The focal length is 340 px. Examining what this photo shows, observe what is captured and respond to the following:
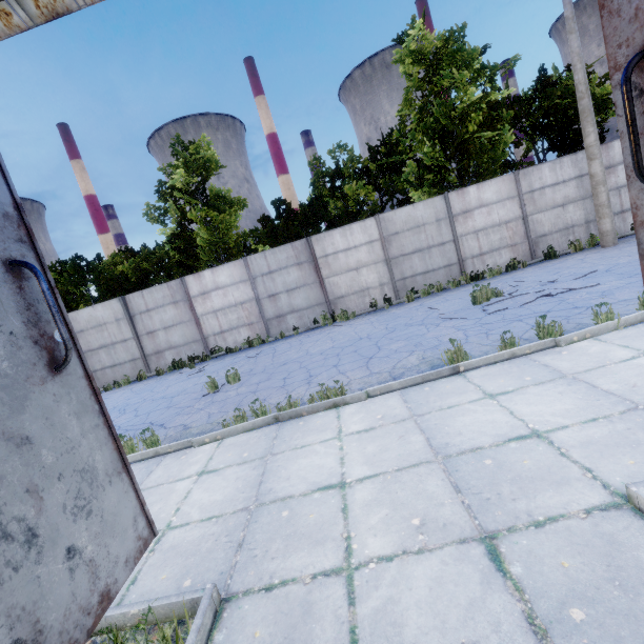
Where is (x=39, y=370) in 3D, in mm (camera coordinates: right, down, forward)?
(-1023, 176, 1201)

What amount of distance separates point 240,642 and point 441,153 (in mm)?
17007

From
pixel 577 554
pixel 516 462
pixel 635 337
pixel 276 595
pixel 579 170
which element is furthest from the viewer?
pixel 579 170

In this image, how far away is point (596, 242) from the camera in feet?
44.2

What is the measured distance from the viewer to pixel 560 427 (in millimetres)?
3342

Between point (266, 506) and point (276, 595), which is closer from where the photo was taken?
point (276, 595)

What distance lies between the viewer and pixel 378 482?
333 centimetres

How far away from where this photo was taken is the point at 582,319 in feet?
19.9

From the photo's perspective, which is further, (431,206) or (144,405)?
(431,206)

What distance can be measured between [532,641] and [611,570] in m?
0.66

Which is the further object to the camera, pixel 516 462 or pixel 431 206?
pixel 431 206

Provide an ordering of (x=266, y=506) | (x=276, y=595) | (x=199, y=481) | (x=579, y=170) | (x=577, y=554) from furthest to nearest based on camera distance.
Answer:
(x=579, y=170)
(x=199, y=481)
(x=266, y=506)
(x=276, y=595)
(x=577, y=554)

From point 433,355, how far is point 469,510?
161 inches

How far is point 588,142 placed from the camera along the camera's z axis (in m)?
12.0

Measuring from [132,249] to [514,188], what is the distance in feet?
59.0

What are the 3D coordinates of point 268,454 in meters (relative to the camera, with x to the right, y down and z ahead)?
(-0.73, 1.80, 4.57)

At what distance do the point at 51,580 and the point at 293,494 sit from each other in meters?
2.76

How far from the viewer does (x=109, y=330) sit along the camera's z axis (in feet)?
49.2

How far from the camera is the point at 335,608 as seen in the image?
2.21 m

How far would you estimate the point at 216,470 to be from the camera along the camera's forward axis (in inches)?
179

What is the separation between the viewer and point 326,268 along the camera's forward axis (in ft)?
46.8

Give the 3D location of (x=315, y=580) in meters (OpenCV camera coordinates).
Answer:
(-0.05, 1.90, 2.46)

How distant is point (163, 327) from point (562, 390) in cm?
1486
